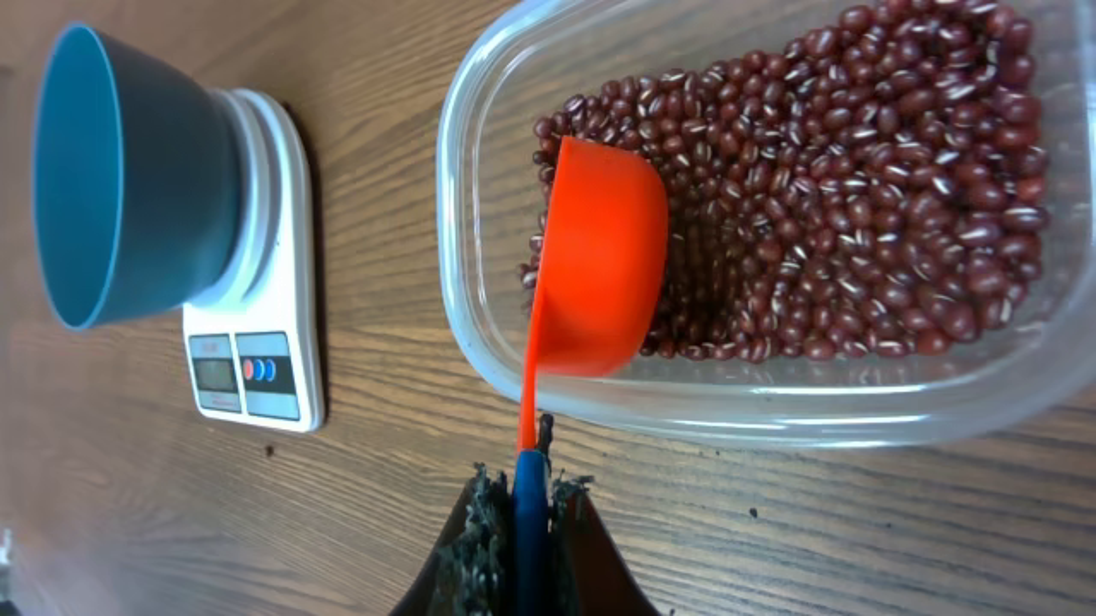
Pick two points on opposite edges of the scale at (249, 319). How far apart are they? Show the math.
Actual span ≈ 21.3 cm
Opposite edges: (236, 89), (257, 424)
Span in pixels = sqrt((257 - 236)^2 + (424 - 89)^2) = 336 px
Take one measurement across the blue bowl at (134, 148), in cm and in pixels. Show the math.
Actual span ≈ 13.8 cm
Opposite edges: (137, 52), (137, 317)
Span in pixels = 317 - 52 = 265 px
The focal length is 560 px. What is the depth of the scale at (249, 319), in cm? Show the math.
Depth = focal length * actual span / span in pixels = 560 * 21.3 / 336 = 35.5 cm
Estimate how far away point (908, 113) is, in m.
0.14
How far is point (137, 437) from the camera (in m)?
0.53
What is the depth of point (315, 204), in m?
0.35
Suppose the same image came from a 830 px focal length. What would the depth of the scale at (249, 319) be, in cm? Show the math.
Depth = focal length * actual span / span in pixels = 830 * 21.3 / 336 = 52.6 cm
